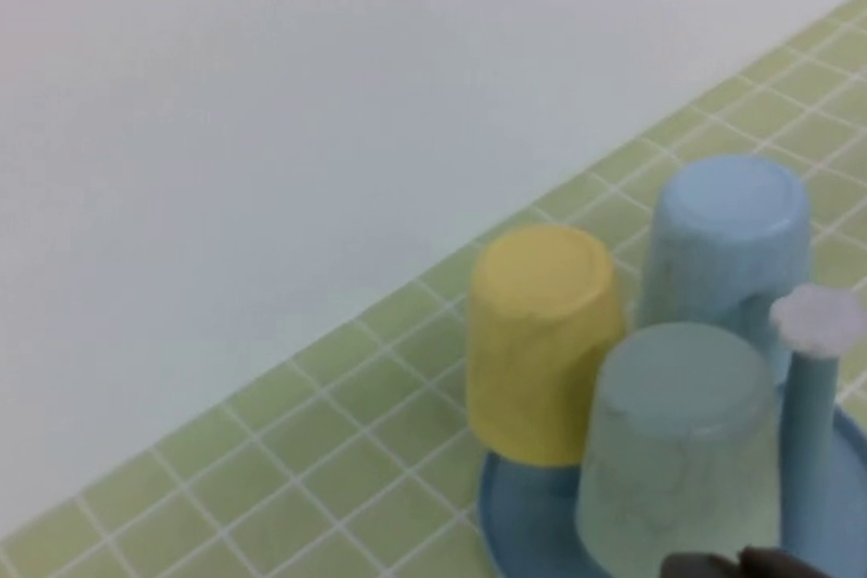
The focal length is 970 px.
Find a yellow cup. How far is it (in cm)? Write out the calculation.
Position in the image: (543, 301)
Opposite edges: (545, 225), (545, 464)
Span in the image = 464 - 225 = 239 px
Actual span: about 10.2 cm
Distance = focal length * actual span / span in the image = 970 * 10.2 / 239 = 41.4 cm
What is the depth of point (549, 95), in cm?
56.4
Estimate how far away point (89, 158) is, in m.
0.42
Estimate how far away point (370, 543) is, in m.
0.46
